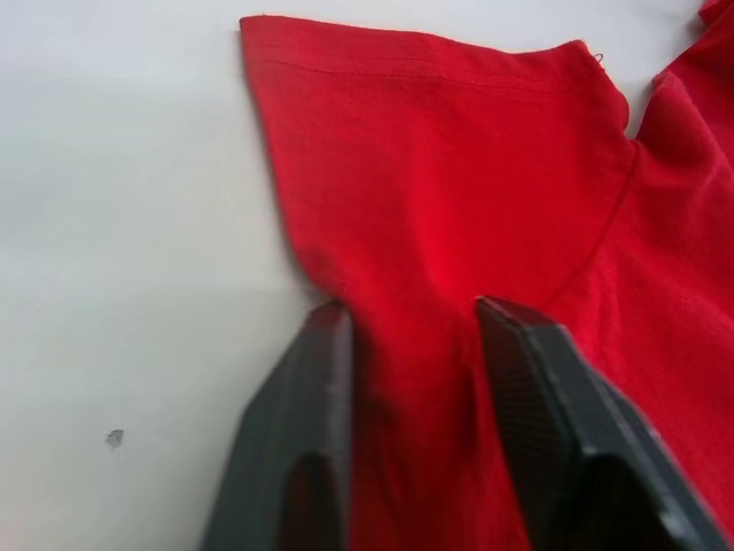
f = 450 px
(1) How far does the camera sit from the surface at 462,147?
Solution: The z-distance from the camera to the surface at 462,147 is 13 cm.
(2) Judge whether the surface at 633,310 lies more than 20 cm away from the camera. Reply YES or NO.
Solution: NO
(3) I want to know how far the surface at 309,155 is from the surface at 633,310.
Solution: distance from the surface at 309,155 to the surface at 633,310 is roughly 9 cm
